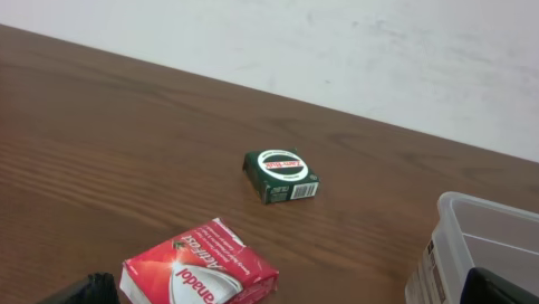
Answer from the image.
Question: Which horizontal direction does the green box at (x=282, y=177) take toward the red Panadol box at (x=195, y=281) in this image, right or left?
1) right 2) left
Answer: 2)

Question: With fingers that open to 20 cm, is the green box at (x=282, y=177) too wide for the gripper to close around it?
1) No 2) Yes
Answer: 1)

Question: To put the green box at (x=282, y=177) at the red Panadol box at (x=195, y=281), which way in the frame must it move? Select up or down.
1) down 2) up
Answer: 1)

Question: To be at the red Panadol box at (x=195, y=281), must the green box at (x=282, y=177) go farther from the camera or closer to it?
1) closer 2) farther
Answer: 1)

